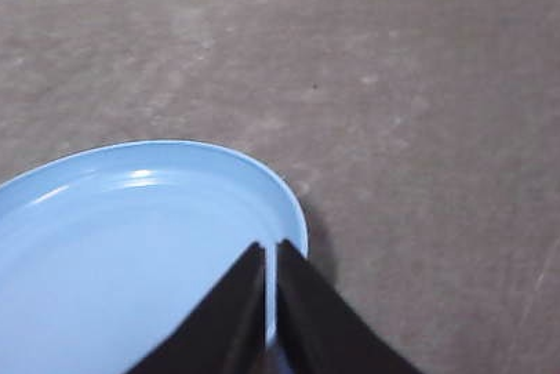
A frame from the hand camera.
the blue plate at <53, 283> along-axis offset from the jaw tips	16.3cm
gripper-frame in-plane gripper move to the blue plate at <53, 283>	11.1cm left, 12.6cm down
